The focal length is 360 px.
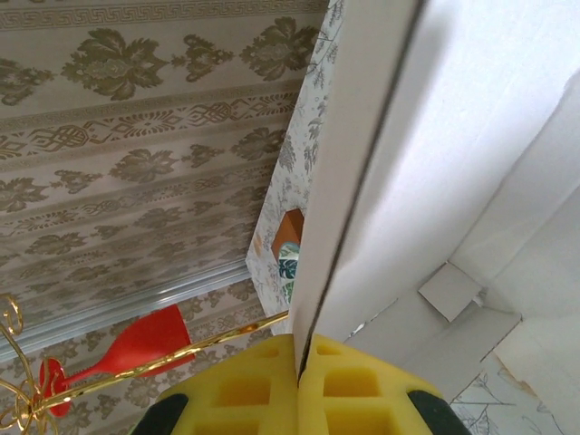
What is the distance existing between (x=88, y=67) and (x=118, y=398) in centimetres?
71.2

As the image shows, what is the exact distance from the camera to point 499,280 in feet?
0.623

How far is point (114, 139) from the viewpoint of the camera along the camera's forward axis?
0.337m

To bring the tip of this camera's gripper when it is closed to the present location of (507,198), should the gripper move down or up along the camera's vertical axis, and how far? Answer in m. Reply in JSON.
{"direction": "up", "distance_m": 0.045}

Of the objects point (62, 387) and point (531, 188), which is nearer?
point (531, 188)

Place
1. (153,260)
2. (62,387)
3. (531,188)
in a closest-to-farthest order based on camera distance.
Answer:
(531,188) < (62,387) < (153,260)

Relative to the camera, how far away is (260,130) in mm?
416

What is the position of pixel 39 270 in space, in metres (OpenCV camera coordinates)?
(-0.377, 0.079, 0.520)

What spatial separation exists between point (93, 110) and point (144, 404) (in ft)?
2.199

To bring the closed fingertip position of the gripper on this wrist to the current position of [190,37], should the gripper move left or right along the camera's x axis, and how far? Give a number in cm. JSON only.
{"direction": "left", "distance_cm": 7.9}

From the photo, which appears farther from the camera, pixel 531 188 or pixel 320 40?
pixel 320 40

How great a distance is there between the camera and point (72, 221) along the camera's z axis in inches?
17.27

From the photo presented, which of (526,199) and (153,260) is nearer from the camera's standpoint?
(526,199)

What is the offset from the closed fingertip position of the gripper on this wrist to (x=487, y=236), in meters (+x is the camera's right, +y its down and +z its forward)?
(0.101, -0.025, 0.091)

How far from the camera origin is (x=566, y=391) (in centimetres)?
17.5

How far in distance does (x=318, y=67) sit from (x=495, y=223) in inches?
7.89

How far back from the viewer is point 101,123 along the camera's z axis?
313 mm

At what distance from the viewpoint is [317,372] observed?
0.230 feet

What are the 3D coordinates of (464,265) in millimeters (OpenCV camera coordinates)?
(99, 27, 202)

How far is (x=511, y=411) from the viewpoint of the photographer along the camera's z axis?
211 millimetres

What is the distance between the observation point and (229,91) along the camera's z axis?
339 millimetres

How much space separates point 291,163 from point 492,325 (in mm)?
280

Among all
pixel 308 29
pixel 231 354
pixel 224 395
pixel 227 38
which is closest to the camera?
pixel 224 395

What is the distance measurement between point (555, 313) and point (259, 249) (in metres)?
0.541

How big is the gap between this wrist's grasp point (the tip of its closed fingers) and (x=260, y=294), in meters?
0.697

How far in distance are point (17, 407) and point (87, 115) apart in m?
0.273

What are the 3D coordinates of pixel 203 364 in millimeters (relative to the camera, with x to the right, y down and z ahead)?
(-201, 332, 793)
